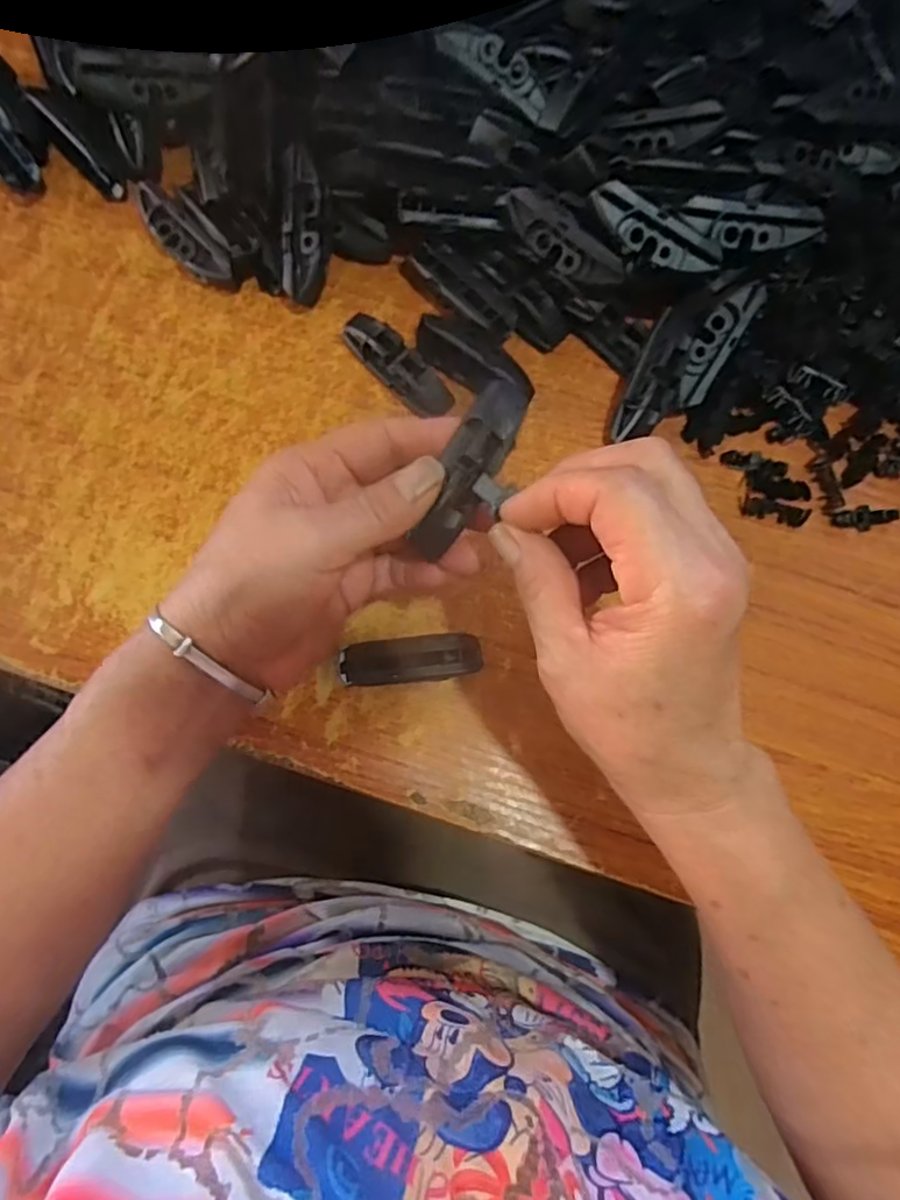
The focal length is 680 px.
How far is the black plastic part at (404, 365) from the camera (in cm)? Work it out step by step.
Edge pixels: (352, 317), (445, 415)
Real size ≈ 7.3 cm
Apparent size = sqrt((445 - 352)^2 + (415 - 317)^2) = 135 px
Distance from the camera = focal length * real size / apparent size = 680 * 7.3 / 135 = 36.8 cm
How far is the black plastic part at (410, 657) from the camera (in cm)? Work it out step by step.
Edge pixels: (337, 666), (482, 653)
Real size ≈ 7.5 cm
Apparent size = sqrt((482 - 337)^2 + (666 - 653)^2) = 146 px
Distance from the camera = focal length * real size / apparent size = 680 * 7.5 / 146 = 34.9 cm
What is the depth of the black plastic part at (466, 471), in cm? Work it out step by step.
Edge pixels: (509, 380), (435, 562)
Real size ≈ 7.7 cm
Apparent size = sqrt((509 - 435)^2 + (562 - 380)^2) = 196 px
Distance from the camera = focal length * real size / apparent size = 680 * 7.7 / 196 = 26.7 cm
